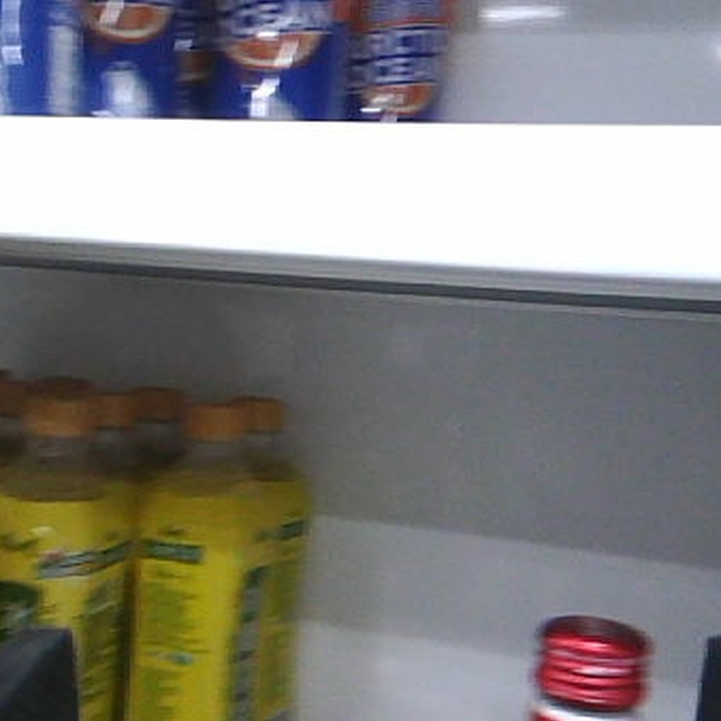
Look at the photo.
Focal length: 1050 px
[request] The cap at x=594, y=660 would linger in the frame longest under a pan in which direction, left or right?
[A] left
[B] right
[reply] B
[request] Shifting the gripper to the camera's left: is that moving closer to the cap at x=594, y=660?
[A] yes
[B] no
[reply] B
